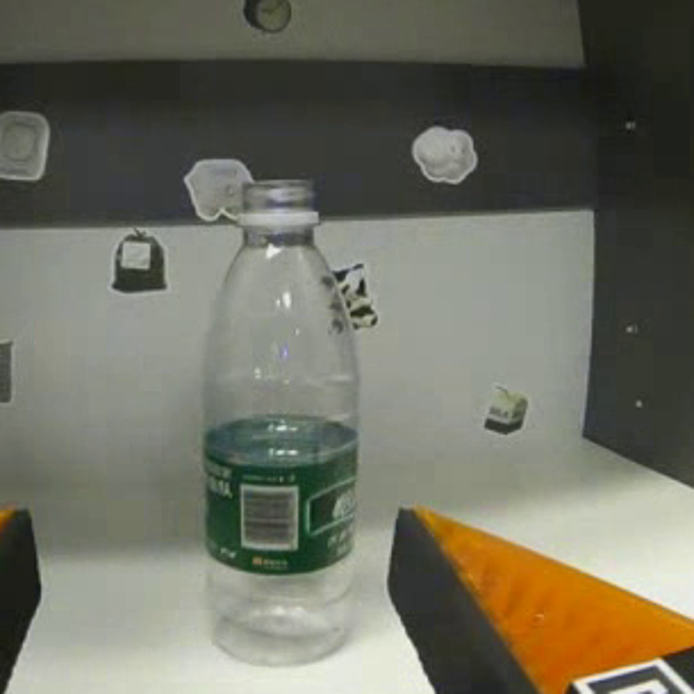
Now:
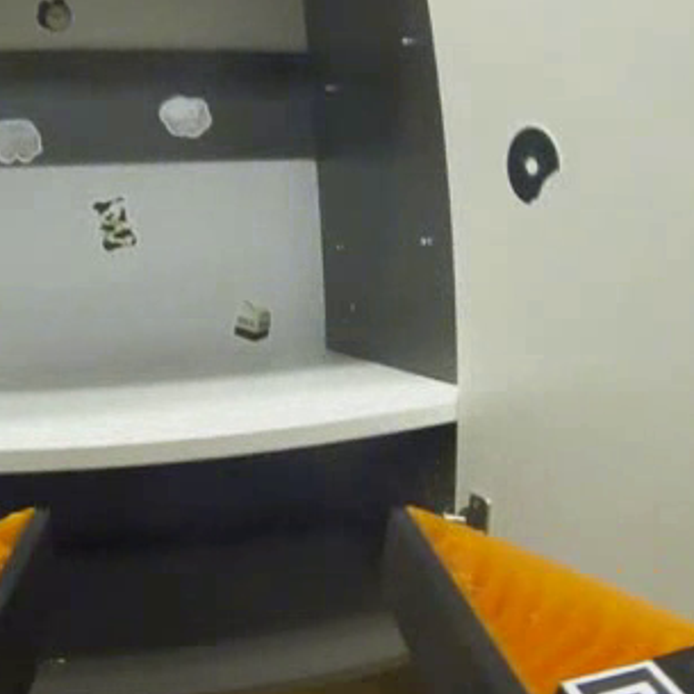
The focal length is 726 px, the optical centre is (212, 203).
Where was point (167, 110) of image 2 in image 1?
[422, 146]
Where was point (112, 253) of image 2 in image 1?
[344, 336]
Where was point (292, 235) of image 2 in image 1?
[562, 306]
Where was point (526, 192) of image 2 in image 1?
out of view
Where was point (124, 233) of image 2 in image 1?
[361, 310]
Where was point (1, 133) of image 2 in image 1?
[200, 177]
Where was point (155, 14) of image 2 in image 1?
[404, 12]
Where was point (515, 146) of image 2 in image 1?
out of view
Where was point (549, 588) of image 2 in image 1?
on the gripper
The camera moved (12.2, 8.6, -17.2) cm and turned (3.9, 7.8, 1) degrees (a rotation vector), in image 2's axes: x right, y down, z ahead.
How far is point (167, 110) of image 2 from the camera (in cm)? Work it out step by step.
Same point in image 1: (422, 146)
Lens distortion: too large to triangulate
Depth ~ 68.4 cm
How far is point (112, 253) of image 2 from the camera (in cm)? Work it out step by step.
Same point in image 1: (344, 336)
Lens distortion: too large to triangulate
Depth ~ 66.5 cm
